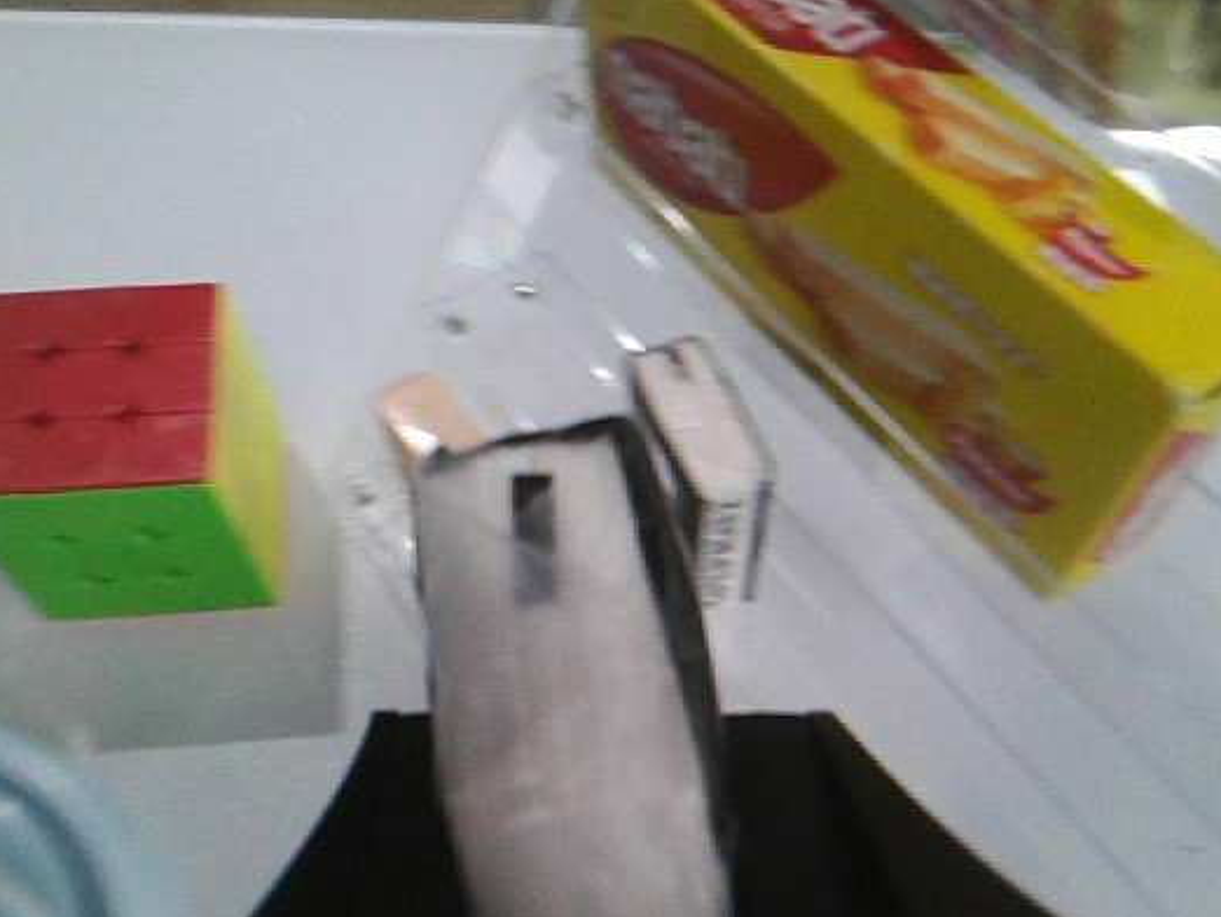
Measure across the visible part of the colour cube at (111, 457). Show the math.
Actual span ≈ 12.2 cm
Endpoints: (103, 288), (120, 612)
Apparent span = √((120 − 103)² + (612 − 288)²) = 324 px
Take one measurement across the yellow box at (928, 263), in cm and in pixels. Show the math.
Actual span ≈ 20.4 cm
Endpoints: (587, 2), (1192, 466)
Apparent span = √((1192 − 587)² + (466 − 2)²) = 762 px
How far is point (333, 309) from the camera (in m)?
0.543
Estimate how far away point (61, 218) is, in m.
0.573
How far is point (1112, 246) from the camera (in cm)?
24.8
